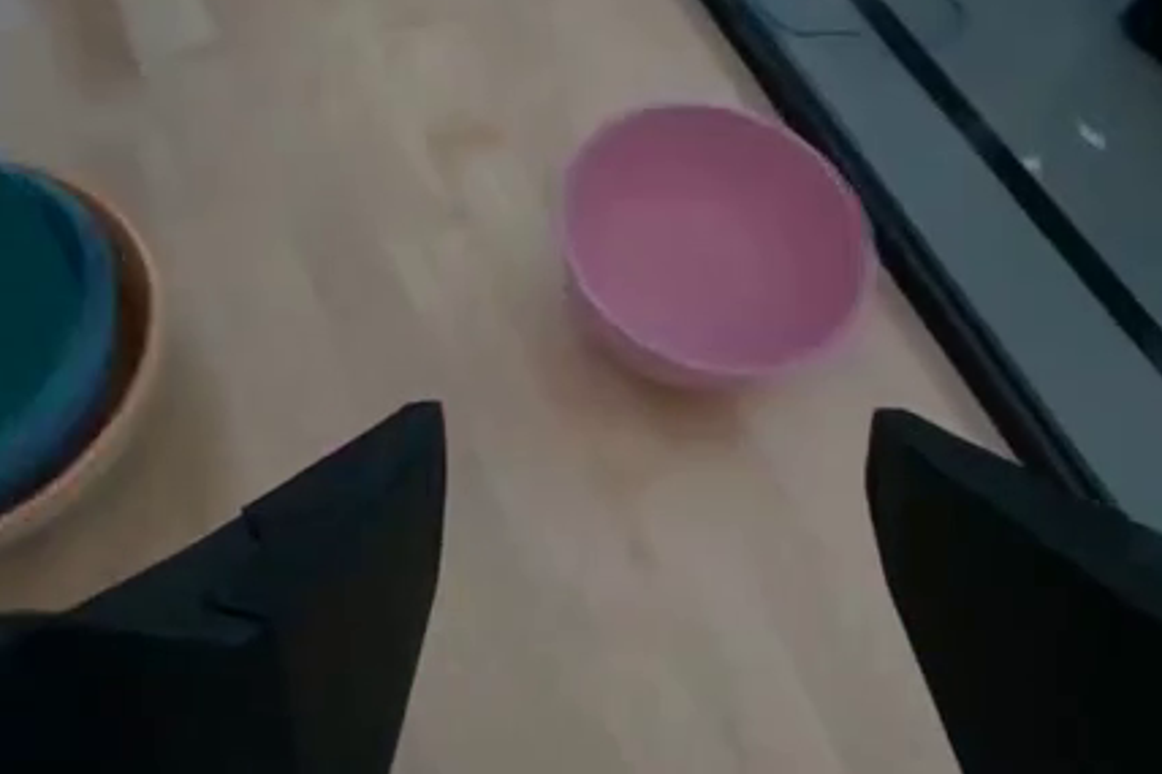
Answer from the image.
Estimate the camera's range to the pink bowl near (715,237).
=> 18.7 inches
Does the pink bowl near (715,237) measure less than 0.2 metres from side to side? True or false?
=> true
